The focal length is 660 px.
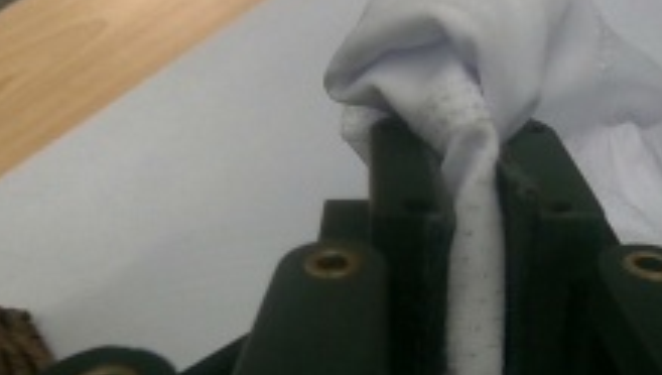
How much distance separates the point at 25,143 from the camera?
32.0 centimetres

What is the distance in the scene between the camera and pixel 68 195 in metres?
0.277

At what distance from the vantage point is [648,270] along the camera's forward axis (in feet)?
0.246

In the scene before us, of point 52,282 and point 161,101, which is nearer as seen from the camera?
point 52,282

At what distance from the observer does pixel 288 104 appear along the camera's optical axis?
279mm

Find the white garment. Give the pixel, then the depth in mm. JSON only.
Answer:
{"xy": [482, 322], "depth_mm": 81}

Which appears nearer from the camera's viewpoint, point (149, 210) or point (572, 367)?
point (572, 367)

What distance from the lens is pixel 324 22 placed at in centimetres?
29.4

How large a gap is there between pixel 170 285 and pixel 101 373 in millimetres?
192

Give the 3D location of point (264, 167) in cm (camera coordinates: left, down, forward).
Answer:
(2.5, -0.7, 26.8)

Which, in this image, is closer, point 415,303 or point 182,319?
point 415,303

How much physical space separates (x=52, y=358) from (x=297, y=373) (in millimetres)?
212

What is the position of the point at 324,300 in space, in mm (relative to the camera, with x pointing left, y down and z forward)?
(0, 12, 71)

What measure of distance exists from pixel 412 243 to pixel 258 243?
17.9 cm

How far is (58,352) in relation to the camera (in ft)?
0.810

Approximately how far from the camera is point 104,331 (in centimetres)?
24.8

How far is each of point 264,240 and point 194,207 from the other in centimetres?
3.2

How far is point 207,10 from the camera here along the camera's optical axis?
13.22 inches
